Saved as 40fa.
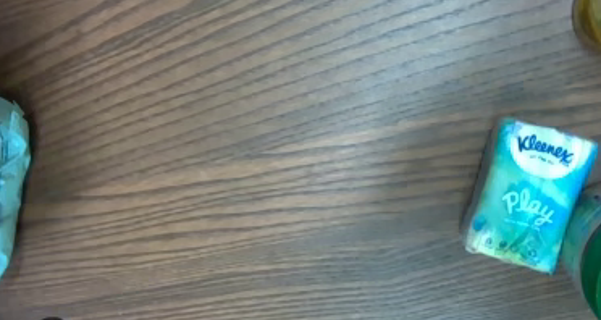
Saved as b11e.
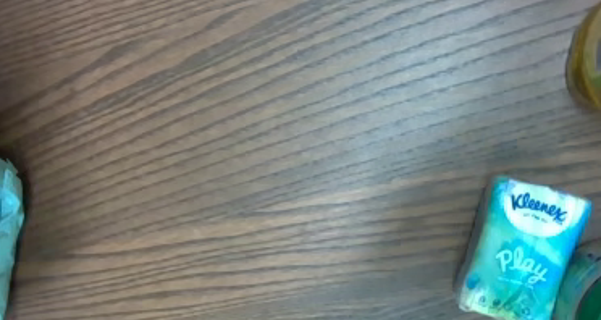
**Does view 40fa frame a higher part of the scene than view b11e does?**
no

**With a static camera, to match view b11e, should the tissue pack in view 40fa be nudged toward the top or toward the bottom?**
toward the bottom

